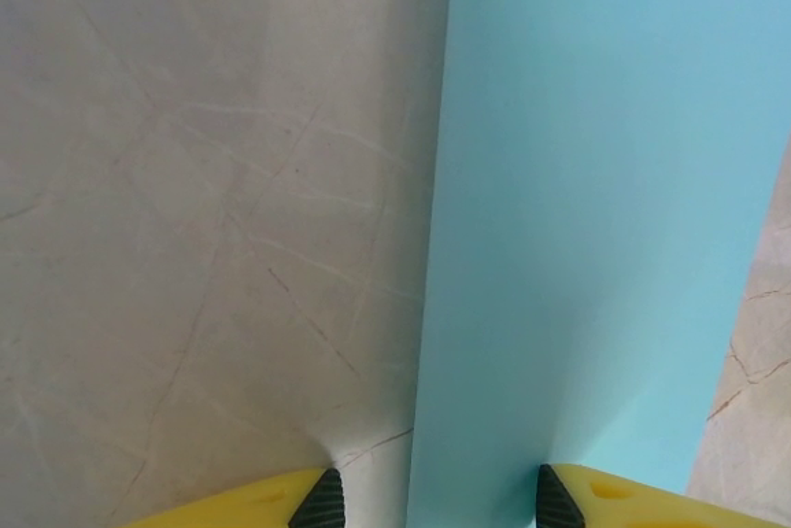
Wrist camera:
Input: my fingertips and the turquoise sheet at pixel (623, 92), less than 12 cm apart? Yes or no?
Output: yes
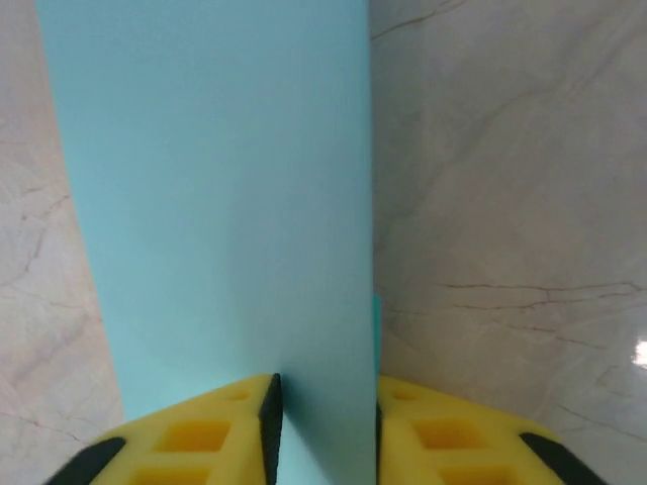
Input: my fingertips and the paper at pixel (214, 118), less than 10 cm apart? Yes or no?
Output: yes
